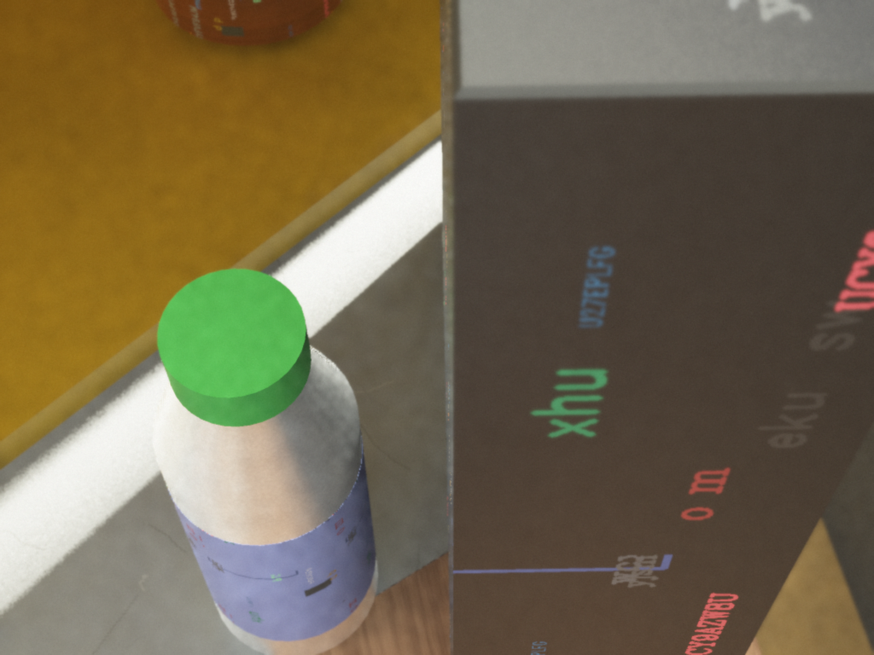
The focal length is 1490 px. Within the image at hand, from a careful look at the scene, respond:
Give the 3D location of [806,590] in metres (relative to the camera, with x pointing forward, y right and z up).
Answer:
(1.398, 0.347, -0.247)

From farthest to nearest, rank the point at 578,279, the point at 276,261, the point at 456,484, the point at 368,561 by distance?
1. the point at 276,261
2. the point at 368,561
3. the point at 456,484
4. the point at 578,279

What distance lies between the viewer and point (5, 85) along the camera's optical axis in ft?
1.62

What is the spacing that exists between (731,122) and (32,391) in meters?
0.34

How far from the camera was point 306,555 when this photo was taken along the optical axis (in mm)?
350

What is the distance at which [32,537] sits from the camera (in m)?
0.43

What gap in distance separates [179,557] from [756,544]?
23.7cm

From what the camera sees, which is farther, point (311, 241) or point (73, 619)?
point (311, 241)

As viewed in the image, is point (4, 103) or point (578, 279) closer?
point (578, 279)

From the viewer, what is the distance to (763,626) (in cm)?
138.1

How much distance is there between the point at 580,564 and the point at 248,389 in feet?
0.29

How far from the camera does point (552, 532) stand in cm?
22.0

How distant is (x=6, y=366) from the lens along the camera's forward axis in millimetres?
442

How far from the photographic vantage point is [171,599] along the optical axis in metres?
0.42

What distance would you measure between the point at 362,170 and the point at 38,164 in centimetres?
10.4

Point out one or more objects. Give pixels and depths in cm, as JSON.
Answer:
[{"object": "bottle", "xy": [265, 464], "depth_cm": 31.5}]

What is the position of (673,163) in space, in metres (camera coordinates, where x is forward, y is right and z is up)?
(0.141, 0.022, 0.016)

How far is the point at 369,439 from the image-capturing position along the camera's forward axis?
0.44m
